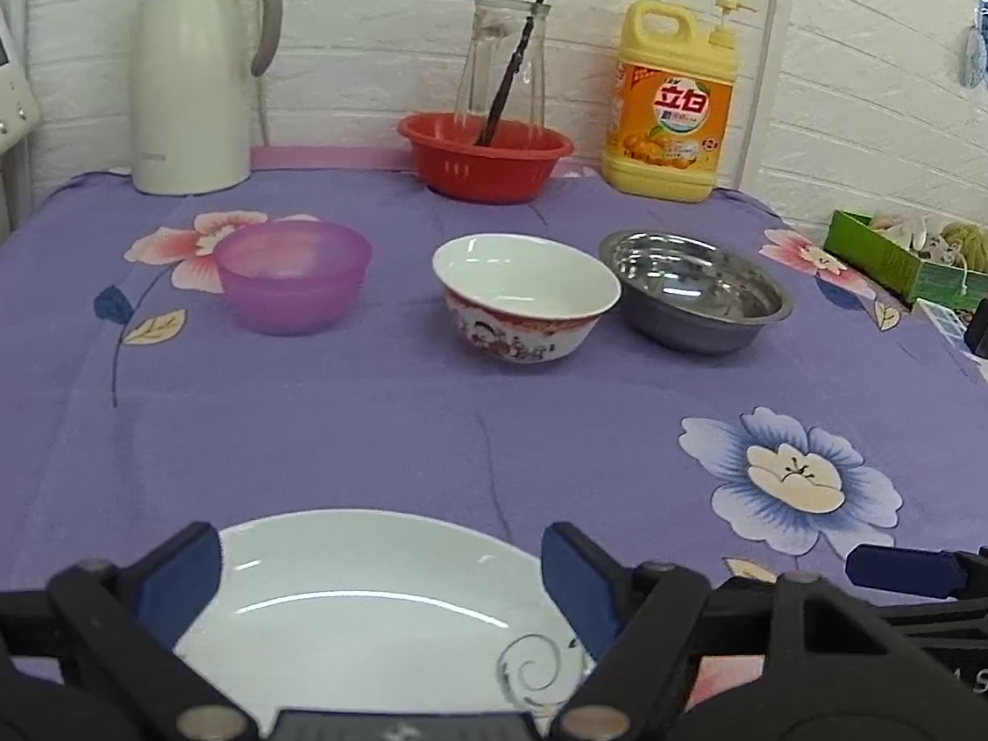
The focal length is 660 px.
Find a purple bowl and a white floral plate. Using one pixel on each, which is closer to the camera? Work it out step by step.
Purple bowl: at (293, 288), depth ≈ 37.2 cm
White floral plate: at (361, 616), depth ≈ 21.4 cm
Compare the depths: 21.4 < 37.2
Answer: white floral plate
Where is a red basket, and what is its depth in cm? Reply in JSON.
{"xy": [484, 156], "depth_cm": 59.4}
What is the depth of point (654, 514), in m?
0.293
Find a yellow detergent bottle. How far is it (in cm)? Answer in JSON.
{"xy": [672, 103], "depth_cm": 66.5}
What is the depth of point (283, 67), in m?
0.695
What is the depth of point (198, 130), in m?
0.594
